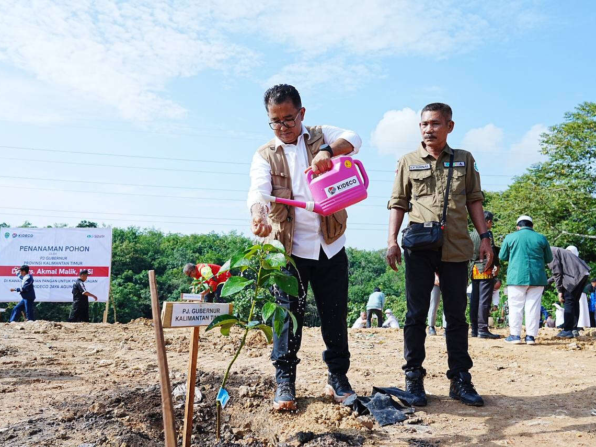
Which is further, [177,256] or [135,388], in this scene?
[177,256]

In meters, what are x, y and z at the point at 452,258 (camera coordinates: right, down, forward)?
(0.98, 0.22, 3.07)

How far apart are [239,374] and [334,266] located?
1.39 metres

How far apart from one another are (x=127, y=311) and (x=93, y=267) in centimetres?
1501

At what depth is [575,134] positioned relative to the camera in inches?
784

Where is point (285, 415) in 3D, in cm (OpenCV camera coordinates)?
(-7, 107, 273)

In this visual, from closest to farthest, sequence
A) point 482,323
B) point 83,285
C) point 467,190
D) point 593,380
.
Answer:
point 467,190, point 593,380, point 482,323, point 83,285

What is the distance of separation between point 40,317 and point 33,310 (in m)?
17.6

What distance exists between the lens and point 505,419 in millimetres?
2788

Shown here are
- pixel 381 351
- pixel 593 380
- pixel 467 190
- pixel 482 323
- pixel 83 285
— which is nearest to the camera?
pixel 467 190

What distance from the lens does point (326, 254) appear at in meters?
2.86

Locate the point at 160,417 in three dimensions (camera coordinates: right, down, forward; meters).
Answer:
(-0.79, 1.12, 2.84)

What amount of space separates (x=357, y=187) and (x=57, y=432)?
6.68ft

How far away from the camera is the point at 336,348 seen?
2930mm

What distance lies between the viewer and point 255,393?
306cm

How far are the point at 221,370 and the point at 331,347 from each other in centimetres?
153

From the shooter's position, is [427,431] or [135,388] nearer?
[427,431]

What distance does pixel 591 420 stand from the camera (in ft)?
9.10

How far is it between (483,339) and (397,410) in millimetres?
4126

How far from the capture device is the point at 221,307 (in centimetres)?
217

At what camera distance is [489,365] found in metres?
4.53

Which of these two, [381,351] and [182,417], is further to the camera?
[381,351]

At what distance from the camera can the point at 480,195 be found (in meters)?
3.28
